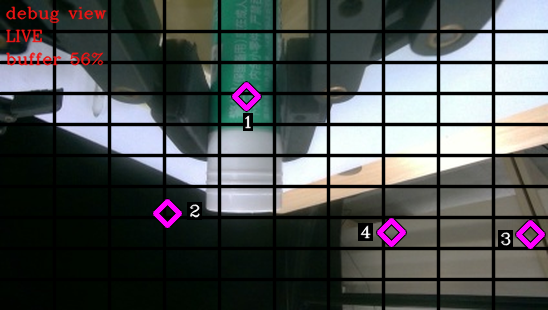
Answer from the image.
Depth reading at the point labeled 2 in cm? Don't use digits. eighty-four centimetres
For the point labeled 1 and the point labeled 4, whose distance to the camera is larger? the point labeled 4
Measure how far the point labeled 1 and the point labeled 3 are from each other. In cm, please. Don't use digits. one hundred forty-five centimetres
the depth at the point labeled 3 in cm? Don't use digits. one hundred eight centimetres
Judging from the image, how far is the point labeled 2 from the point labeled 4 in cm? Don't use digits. one hundred twenty-three centimetres
